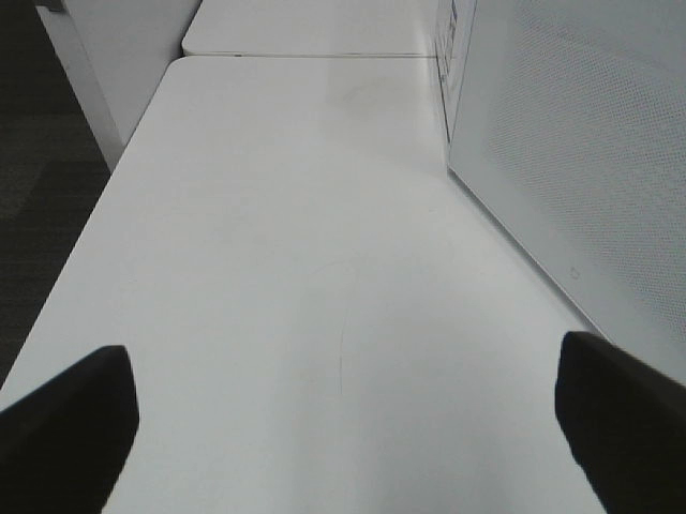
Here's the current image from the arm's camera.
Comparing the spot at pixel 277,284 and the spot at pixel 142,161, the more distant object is the spot at pixel 142,161.
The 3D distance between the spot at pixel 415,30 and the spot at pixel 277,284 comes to 41 cm.
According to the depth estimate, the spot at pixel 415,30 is 67 cm from the camera.
